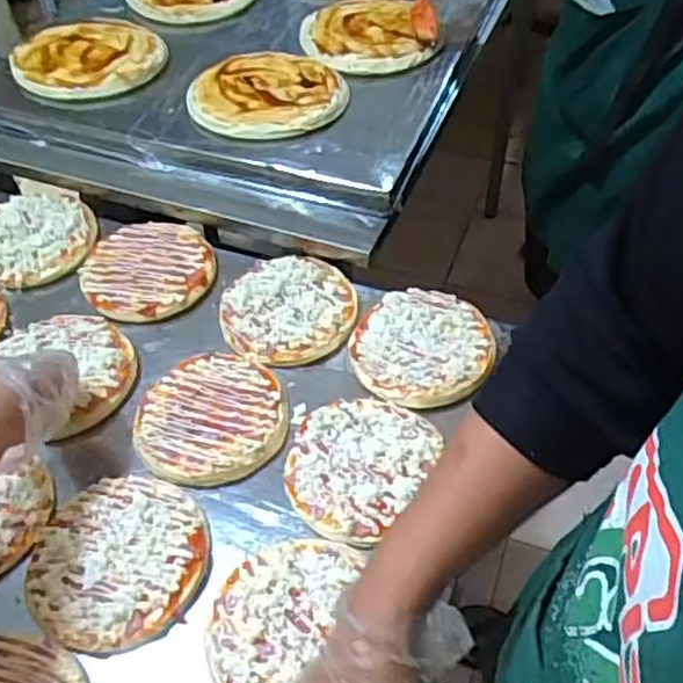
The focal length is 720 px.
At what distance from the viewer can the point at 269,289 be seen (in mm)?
819

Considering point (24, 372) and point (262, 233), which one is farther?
point (262, 233)

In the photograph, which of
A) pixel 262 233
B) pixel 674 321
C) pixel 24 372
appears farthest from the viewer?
pixel 262 233

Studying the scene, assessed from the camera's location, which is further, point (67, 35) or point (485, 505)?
point (67, 35)

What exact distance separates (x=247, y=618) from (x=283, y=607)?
1.16 inches

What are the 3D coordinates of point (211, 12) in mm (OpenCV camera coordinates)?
(-200, -510, 1138)

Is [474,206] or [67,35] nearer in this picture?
[67,35]

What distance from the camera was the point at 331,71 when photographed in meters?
0.992

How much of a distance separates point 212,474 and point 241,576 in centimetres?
10.7

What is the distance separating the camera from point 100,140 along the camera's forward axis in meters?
0.962

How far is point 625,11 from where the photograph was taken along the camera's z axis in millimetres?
945

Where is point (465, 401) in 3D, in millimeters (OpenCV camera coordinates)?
(126, 61, 724)

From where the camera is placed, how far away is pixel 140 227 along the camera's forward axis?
0.911 m

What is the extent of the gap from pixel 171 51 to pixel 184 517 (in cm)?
74.1

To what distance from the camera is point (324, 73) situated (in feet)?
3.249

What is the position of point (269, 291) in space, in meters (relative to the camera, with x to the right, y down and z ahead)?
(-0.079, -0.056, 0.817)

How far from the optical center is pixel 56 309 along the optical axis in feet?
2.911

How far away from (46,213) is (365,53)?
0.477 meters

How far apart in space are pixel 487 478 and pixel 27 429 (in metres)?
0.397

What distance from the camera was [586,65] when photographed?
1.033 metres

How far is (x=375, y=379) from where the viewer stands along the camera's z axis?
29.24 inches

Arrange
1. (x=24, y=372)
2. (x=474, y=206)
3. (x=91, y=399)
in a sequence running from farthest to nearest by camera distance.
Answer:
(x=474, y=206)
(x=91, y=399)
(x=24, y=372)

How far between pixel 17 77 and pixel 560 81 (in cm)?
77.5
